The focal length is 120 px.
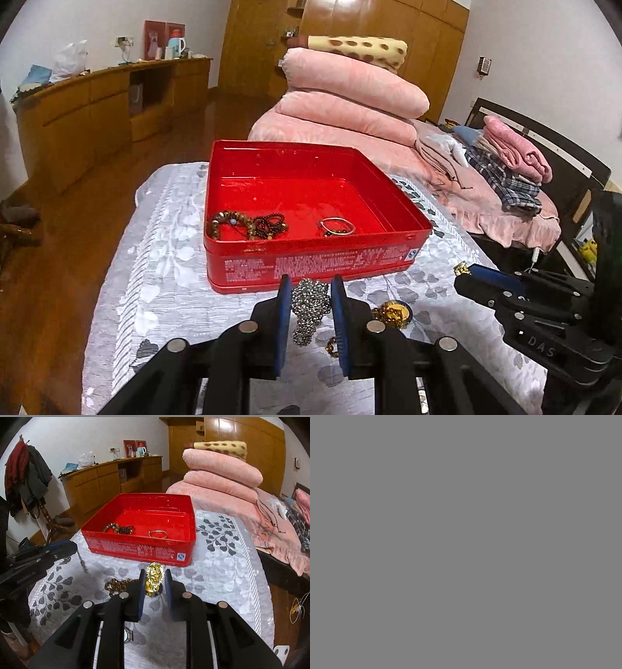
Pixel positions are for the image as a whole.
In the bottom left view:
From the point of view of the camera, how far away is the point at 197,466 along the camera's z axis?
28.75 inches

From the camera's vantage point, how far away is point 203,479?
0.751 meters

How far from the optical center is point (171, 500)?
372mm

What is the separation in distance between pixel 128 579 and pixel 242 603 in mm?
227

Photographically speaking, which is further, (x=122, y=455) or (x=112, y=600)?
(x=122, y=455)

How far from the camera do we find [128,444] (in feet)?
5.929

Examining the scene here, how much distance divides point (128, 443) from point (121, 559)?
2720 millimetres

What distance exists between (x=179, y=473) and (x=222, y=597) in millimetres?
4024

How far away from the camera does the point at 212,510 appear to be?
26.31 inches

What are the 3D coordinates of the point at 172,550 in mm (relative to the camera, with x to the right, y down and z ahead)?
(29, 11, 207)

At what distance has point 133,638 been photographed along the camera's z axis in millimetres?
135

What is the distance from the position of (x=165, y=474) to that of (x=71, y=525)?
3134 mm

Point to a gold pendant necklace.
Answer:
[154,578]

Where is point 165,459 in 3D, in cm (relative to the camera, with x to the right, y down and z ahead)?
(33.5, -271.6, 308.1)

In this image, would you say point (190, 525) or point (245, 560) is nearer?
point (245, 560)

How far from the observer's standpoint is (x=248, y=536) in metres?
0.294

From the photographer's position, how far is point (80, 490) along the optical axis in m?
1.181

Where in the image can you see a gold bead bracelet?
[116, 586]

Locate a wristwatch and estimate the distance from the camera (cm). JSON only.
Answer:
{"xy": [128, 635], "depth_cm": 13.3}

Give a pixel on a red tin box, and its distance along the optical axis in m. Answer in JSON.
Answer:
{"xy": [135, 550], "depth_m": 0.227}
